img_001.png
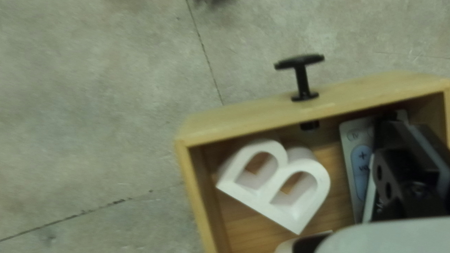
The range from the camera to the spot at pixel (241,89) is 33.1 cm.
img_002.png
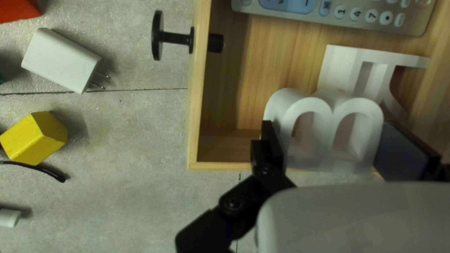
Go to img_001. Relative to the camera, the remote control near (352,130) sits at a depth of 23.4 cm.
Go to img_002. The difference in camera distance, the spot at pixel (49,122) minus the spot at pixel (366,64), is 6.1 cm.
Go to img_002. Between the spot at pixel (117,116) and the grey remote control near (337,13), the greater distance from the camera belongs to the spot at pixel (117,116).
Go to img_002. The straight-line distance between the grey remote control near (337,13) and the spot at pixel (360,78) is 5.2 cm.
